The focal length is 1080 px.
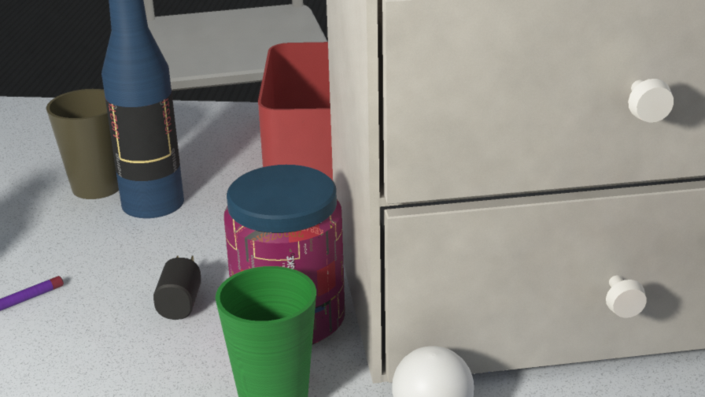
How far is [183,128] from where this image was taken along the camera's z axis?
3.872 ft

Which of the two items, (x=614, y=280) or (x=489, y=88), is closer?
(x=489, y=88)

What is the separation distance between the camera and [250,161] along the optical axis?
1109mm

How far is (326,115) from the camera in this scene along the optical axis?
1020 mm

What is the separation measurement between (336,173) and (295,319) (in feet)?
0.805

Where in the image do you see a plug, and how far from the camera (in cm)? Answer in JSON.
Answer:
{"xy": [177, 288], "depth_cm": 85.4}

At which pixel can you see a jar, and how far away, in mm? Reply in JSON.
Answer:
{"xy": [290, 232], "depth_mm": 783}

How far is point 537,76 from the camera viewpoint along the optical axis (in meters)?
0.679

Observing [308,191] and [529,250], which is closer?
[529,250]

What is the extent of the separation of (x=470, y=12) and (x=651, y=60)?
12.6cm

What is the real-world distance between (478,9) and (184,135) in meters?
0.578

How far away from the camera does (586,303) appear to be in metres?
0.773

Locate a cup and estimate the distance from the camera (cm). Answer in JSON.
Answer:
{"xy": [84, 142], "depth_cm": 100.9}

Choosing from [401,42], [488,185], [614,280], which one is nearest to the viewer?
[401,42]

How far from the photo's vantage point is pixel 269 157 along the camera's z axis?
3.434ft

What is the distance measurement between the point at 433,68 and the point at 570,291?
20.6 centimetres

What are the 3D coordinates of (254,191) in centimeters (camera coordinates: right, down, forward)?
(-7.3, -0.5, 80.6)

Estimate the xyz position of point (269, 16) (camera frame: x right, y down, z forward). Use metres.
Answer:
(-0.210, -0.460, 2.716)

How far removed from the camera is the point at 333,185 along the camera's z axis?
2.663 ft

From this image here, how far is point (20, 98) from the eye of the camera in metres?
1.262
